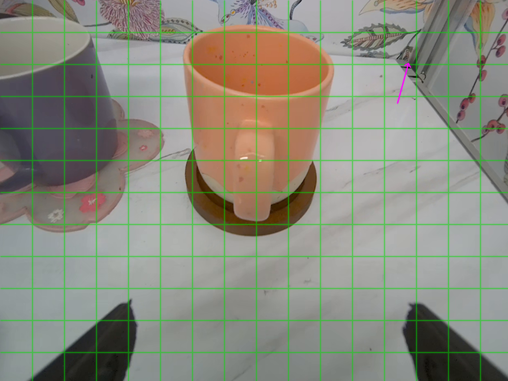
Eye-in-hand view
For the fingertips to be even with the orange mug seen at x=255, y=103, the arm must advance 7 cm.
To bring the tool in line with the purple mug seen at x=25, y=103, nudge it left.
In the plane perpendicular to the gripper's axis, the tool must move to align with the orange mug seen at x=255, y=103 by 0 cm to the left and 5 cm up.
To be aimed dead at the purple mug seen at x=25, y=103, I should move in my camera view up.
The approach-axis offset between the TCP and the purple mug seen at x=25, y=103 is 10 cm.
